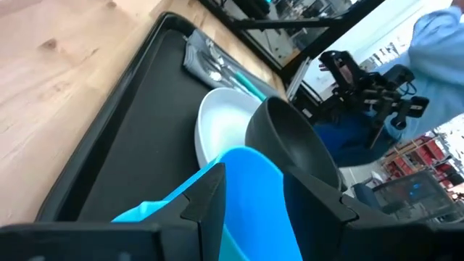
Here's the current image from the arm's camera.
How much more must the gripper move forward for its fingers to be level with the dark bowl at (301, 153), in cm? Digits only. 25.2
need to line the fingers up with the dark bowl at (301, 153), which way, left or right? right
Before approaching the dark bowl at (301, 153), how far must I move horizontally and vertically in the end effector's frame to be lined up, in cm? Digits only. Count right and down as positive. [10.0, 10.6]
